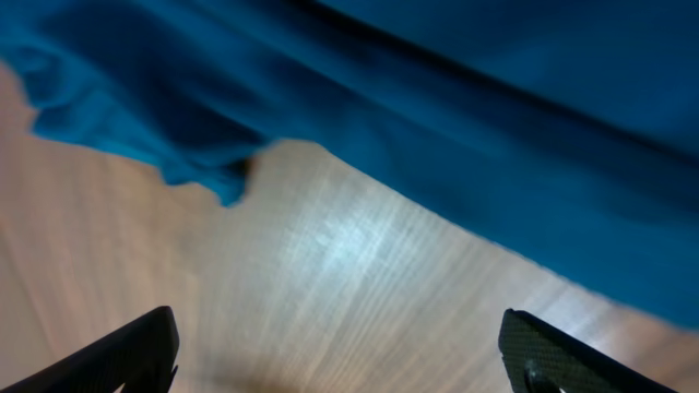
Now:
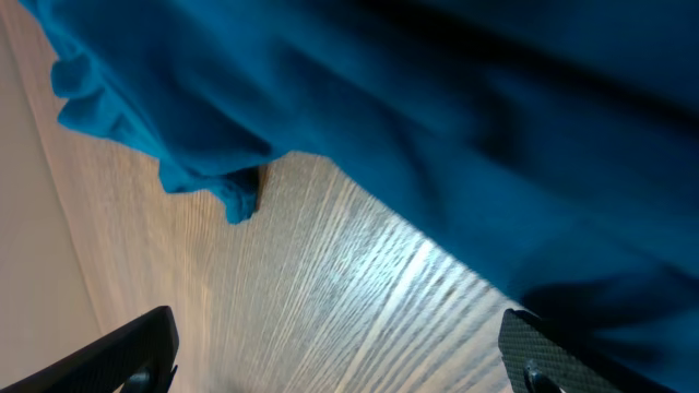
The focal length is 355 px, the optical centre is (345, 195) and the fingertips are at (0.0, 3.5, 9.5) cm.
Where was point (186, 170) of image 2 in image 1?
[188, 163]
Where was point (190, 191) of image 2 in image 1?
[187, 182]
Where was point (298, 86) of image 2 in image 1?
[286, 88]
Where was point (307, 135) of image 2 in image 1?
[297, 127]
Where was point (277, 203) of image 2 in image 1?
[266, 186]
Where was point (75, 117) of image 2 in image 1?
[50, 125]
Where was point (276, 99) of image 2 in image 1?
[268, 98]
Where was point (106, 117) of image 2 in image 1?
[81, 124]
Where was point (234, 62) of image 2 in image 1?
[223, 70]
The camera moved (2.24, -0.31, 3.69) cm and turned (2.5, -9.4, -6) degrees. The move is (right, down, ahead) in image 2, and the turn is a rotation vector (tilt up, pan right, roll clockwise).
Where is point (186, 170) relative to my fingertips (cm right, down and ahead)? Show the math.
Same point in image 1: (188, 163)
Lens distortion: small
Corrected for the turn = (188, 163) rotated by (-2.5, 9.4, 6) degrees = (257, 168)
Shift in x = 257 - 186 = 71 px
Pixels from centre = 257 - 345 = -88 px
Depth = (focal length × move right - pixels from centre × move ahead) / shift = (355 × 2.24 - (-88) × 3.69) / 71 = (795.2 - (-324.72)) / 71 = 1119.92 / 71 = 15.8 cm
Right of the camera = (x - centre x) × depth / focal length = (186 - 345) × 15.8 / 355 = -7.1 cm
Down from the camera = (y - centre y) × depth / focal length = (170 - 195) × 15.8 / 355 = -1.1 cm
Offset = (right, down, depth) - fingertips = (-7.1, -1.1, 15.8) - (0.0, 3.5, 9.5) = (-7.1, -4.6, 6.3) cm
Is that point where the fingertips would close? no
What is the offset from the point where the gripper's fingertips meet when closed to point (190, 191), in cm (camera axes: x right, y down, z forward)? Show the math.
Same point in image 1: (187, 182)
Lens distortion: small
Corrected for the turn = (187, 182) rotated by (-2.5, 9.4, 6) degrees = (254, 185)
Shift in x = 254 - 190 = 64 px
Pixels from centre = 254 - 345 = -91 px
Depth = (focal length × move right - pixels from centre × move ahead) / shift = (355 × 2.24 - (-91) × 3.69) / 64 = (795.2 - (-335.79)) / 64 = 1130.99 / 64 = 17.7 cm
Right of the camera = (x - centre x) × depth / focal length = (190 - 345) × 17.7 / 355 = -7.7 cm
Down from the camera = (y - centre y) × depth / focal length = (191 - 195) × 17.7 / 355 = -0.2 cm
Offset = (right, down, depth) - fingertips = (-7.7, -0.2, 17.7) - (0.0, 3.5, 9.5) = (-7.7, -3.7, 8.2) cm
Is that point where the fingertips would close? no
